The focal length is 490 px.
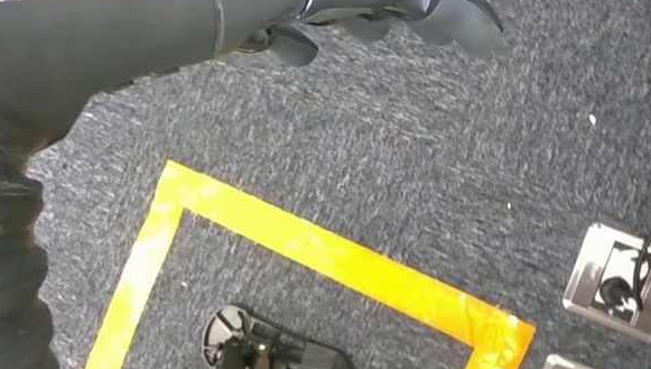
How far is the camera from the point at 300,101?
0.68 meters

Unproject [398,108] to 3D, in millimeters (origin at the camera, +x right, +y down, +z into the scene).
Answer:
(97, -100, 633)

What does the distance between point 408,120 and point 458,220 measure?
0.474ft

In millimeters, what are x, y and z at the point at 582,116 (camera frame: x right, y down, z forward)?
(311, -83, 556)

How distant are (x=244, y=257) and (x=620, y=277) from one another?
480 millimetres

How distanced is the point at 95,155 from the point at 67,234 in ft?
0.43

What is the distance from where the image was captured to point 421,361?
0.60 metres

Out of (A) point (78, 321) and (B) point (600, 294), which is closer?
(B) point (600, 294)

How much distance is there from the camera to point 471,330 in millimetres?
580

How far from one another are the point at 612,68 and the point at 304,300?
48.6 cm

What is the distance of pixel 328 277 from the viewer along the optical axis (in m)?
0.65

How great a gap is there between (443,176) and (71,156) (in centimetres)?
57.8

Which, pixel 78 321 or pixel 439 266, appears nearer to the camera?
pixel 439 266

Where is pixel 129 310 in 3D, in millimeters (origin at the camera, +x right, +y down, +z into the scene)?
(-286, 185, 749)

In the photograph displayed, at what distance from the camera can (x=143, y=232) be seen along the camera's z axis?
0.75 metres

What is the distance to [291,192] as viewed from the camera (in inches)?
26.55

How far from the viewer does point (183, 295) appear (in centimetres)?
72.0

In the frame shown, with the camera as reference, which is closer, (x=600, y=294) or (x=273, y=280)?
(x=600, y=294)

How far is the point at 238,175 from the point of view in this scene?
703 millimetres

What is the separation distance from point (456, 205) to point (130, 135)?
0.50 meters

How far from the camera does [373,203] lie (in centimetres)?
63.4
